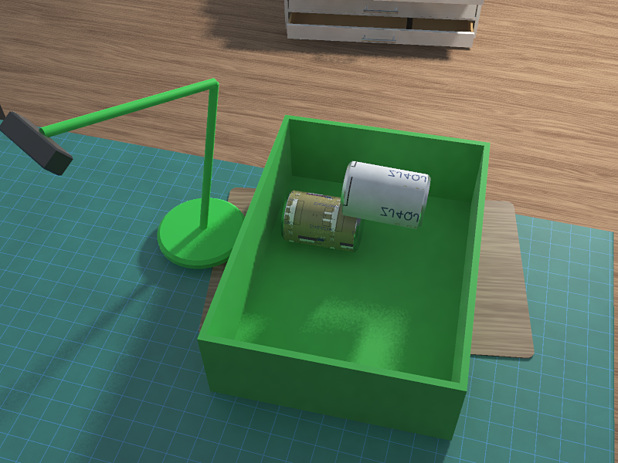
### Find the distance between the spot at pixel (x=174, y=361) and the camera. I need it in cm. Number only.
91.7

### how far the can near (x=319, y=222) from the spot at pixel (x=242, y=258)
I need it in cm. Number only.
13.2

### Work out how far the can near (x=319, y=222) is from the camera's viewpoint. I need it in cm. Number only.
98.0

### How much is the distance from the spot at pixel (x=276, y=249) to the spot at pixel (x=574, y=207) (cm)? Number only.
152.4

